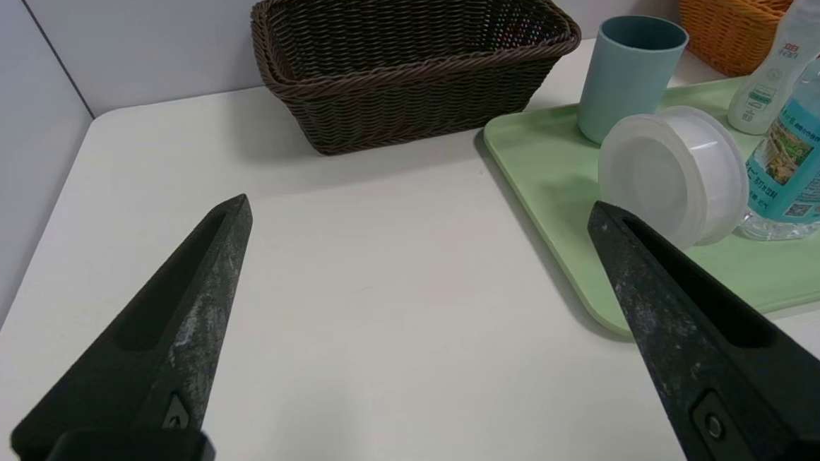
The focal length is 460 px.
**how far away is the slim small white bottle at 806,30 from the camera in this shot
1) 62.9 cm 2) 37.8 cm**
2

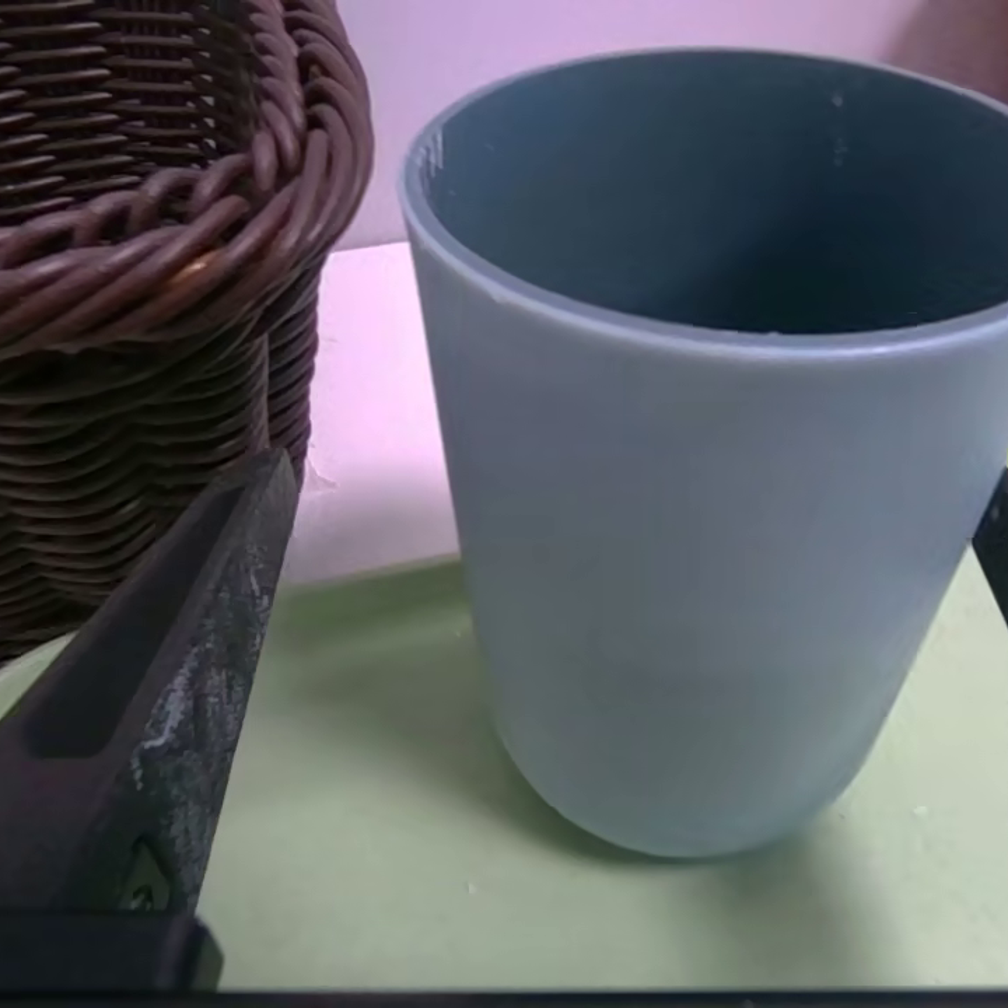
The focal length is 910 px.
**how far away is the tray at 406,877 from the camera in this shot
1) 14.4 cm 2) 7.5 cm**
1

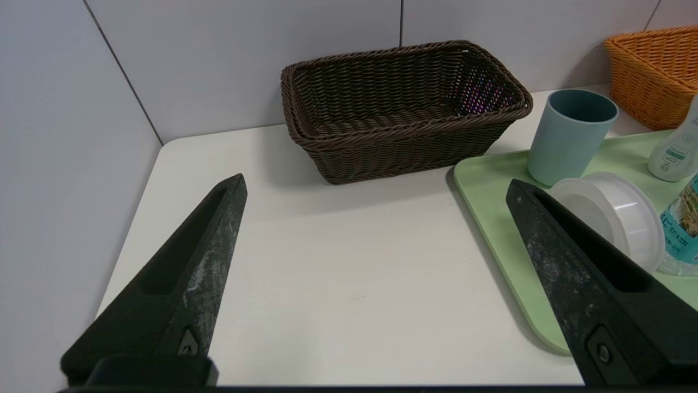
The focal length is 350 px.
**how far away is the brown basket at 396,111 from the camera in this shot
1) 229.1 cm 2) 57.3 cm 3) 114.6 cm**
2

